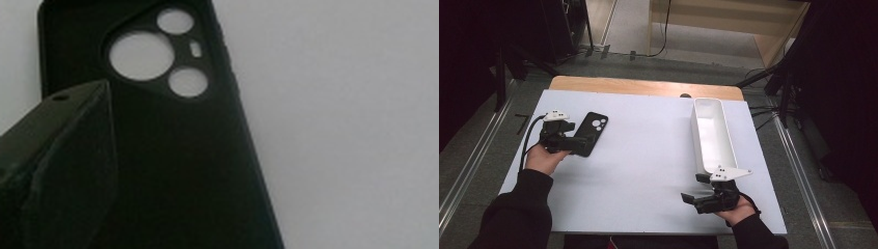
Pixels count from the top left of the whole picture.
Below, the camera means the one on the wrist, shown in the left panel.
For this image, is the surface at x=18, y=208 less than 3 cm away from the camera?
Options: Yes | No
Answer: No
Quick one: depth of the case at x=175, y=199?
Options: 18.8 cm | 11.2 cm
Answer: 18.8 cm
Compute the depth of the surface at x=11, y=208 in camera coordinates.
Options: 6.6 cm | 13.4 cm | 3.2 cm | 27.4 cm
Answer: 6.6 cm
